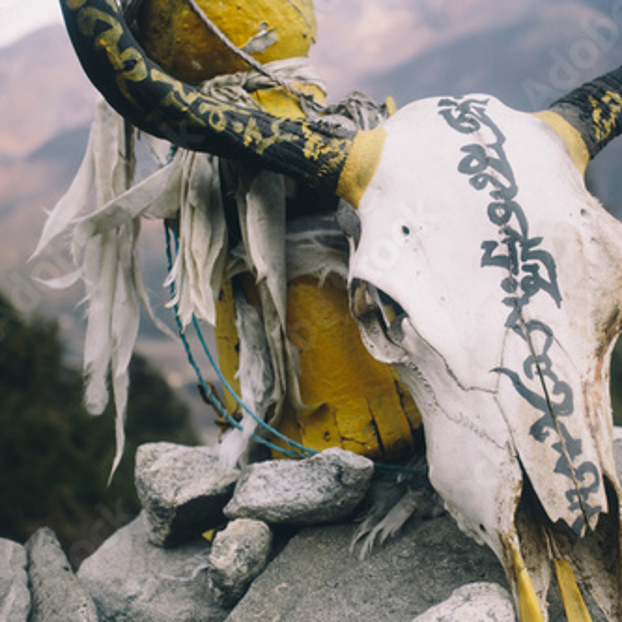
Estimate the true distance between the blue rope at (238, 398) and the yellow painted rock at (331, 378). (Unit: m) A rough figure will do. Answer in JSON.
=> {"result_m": 0.1}
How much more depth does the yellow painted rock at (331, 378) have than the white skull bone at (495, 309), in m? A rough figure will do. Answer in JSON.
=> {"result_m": 0.2}
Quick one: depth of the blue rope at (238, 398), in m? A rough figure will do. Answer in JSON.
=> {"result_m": 1.3}
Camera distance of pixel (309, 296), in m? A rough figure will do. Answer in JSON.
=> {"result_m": 1.2}
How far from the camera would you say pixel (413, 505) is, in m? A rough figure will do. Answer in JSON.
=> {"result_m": 1.2}
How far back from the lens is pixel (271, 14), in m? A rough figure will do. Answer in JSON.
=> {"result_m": 1.3}
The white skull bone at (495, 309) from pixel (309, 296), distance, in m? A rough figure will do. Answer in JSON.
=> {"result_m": 0.3}
